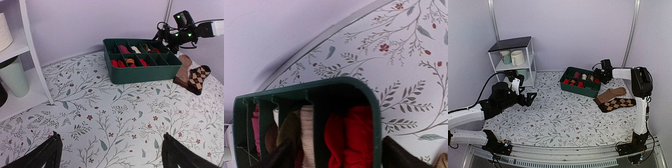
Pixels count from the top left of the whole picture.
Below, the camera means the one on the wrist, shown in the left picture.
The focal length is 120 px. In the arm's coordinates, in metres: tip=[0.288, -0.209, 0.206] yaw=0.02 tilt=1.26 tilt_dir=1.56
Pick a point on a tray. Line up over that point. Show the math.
Tray: pixel (140, 73)
Going straight down, the gripper lands at: (104, 167)
Offset right in the picture ≈ 0.114 m
Offset up in the picture ≈ 0.286 m
Picture right, in the arm's axes = (cos(yaw), sin(yaw)) = (cos(0.02), sin(0.02)) = (1.000, 0.020)
Picture up, in the arm's axes = (-sin(yaw), cos(yaw)) = (-0.020, 1.000)
Move = offset right × picture right + offset up × picture up = 0.114 × (1.000, 0.020) + 0.286 × (-0.020, 1.000) = (0.108, 0.288) m
Target = tip + move = (0.288, -0.209) + (0.108, 0.288) = (0.396, 0.079) m
Distance to move = √(0.108² + 0.288²) = 0.308 m
Lined up before moving (within 0.02 m)? 0.308 ≥ 0.02, so no
